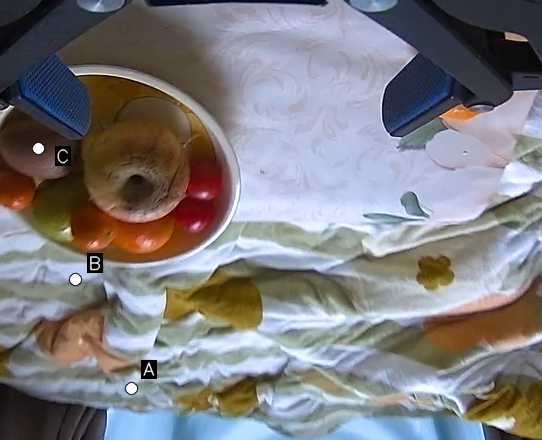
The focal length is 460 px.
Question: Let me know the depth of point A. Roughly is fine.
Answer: 1.06m.

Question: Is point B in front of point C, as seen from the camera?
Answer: No.

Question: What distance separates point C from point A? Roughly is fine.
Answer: 0.93m.

